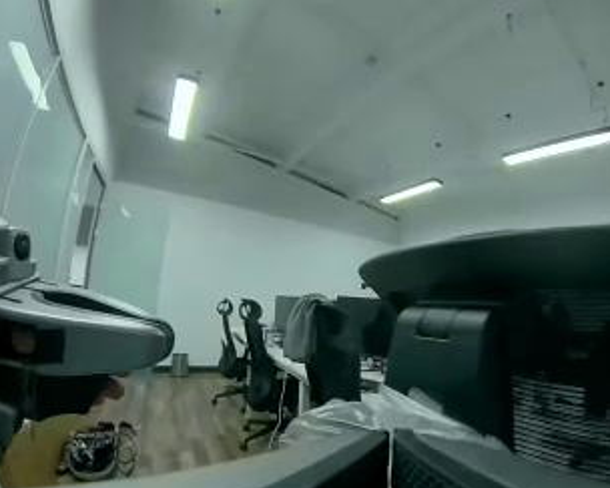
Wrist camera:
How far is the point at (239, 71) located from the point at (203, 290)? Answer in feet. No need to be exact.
10
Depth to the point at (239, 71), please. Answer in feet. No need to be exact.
11
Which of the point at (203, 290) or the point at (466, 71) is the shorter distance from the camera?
point at (466, 71)
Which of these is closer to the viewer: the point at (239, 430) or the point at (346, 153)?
point at (239, 430)
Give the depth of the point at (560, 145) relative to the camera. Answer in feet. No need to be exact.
7
